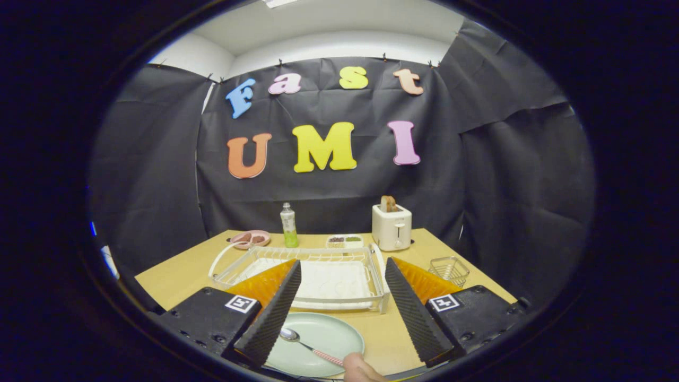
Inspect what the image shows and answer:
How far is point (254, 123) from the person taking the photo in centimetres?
86.8

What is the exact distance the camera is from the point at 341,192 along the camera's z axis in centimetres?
92.6

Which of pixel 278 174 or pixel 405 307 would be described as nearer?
pixel 405 307

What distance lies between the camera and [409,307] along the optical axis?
0.229ft

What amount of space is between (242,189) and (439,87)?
61.64 inches

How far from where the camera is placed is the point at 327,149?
90.7 centimetres

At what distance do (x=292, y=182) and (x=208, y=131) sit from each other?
0.838 meters

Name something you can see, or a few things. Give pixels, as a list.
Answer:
- spoon (310, 347)
- pale plate (339, 331)
- dish rack (377, 276)

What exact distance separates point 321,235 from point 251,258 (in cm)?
41.9

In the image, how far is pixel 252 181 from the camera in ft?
2.969

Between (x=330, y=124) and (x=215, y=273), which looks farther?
(x=330, y=124)

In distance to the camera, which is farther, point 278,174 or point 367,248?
point 278,174

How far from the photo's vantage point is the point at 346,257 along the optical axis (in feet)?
1.891

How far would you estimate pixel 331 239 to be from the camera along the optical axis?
0.774 meters

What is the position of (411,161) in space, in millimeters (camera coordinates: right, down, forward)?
(381, -220, 907)

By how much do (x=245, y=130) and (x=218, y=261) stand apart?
875 millimetres

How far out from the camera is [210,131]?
2.789ft

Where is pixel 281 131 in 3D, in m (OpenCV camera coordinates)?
(-0.368, -0.424, 0.886)
